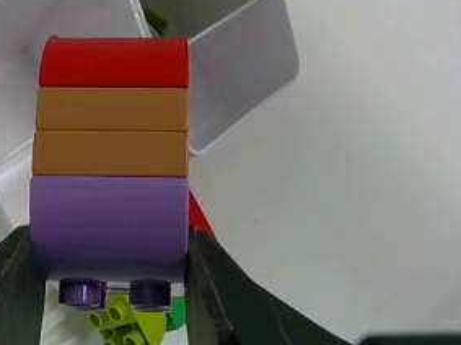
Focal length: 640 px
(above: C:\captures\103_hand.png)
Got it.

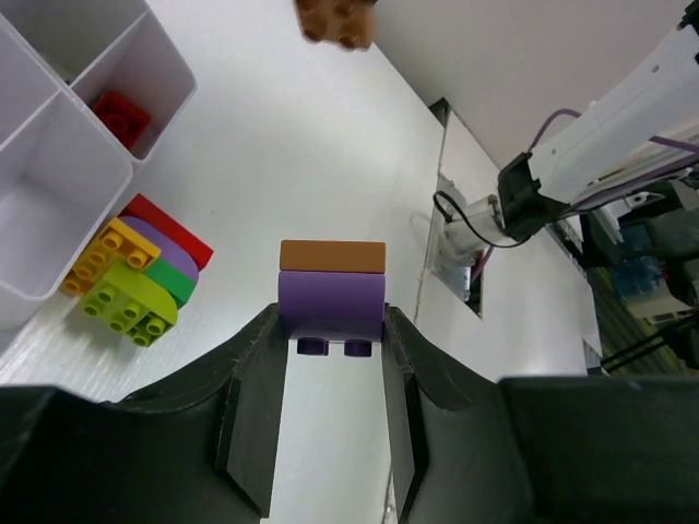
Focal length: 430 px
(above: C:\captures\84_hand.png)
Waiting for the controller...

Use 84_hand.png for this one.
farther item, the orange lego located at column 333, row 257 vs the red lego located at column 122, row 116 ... The red lego
